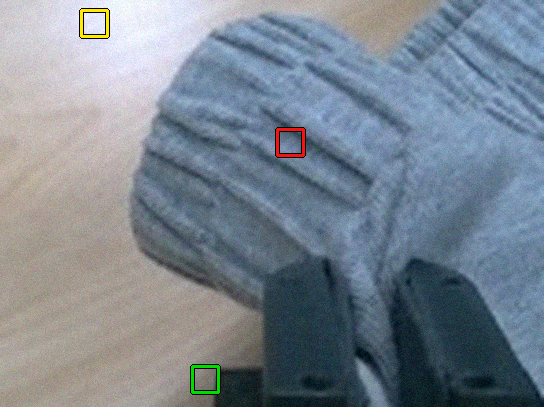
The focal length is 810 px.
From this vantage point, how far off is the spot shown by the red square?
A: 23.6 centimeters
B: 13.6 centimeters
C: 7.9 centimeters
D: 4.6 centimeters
B
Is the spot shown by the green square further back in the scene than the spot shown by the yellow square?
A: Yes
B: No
B
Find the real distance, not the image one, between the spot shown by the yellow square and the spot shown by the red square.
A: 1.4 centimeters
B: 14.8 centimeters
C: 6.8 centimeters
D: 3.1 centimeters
B
